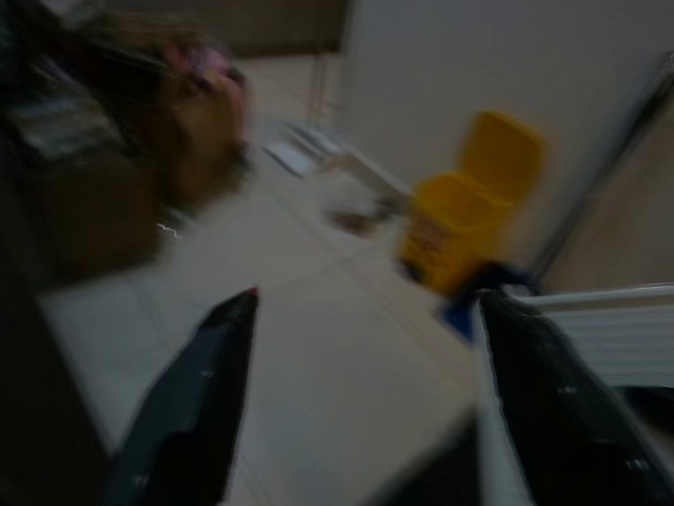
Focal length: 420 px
Input: dist the surface at <20, 132> to the surface at <130, 63>?
A. 29 cm
B. 5 cm
C. 17 cm
D. 9 cm
Output: A. 29 cm
Input: which one is more distant the surface at <633, 132> or the surface at <571, 368>
A. the surface at <633, 132>
B. the surface at <571, 368>
Output: A. the surface at <633, 132>
Input: Tell me the distance between the surface at <31, 146> and the surface at <633, 132>.
A. 435 cm
B. 237 cm
C. 129 cm
D. 70 cm
Output: C. 129 cm
Input: Guess how far the surface at <8, 110> is from the lens.
A. 89 cm
B. 43 cm
Output: A. 89 cm
Input: From where this photo was taken, how far away is the surface at <20, 132>?
A. 181 cm
B. 88 cm
Output: B. 88 cm
Input: what is distance between the surface at <35, 122> and the surface at <8, 110>
A. 5 cm
B. 3 cm
Output: A. 5 cm
Input: what depth is the surface at <35, 122> at
A. 90 cm
B. 42 cm
Output: A. 90 cm
Input: The surface at <130, 63> is how far from the camera?
A. 100 cm
B. 50 cm
Output: A. 100 cm
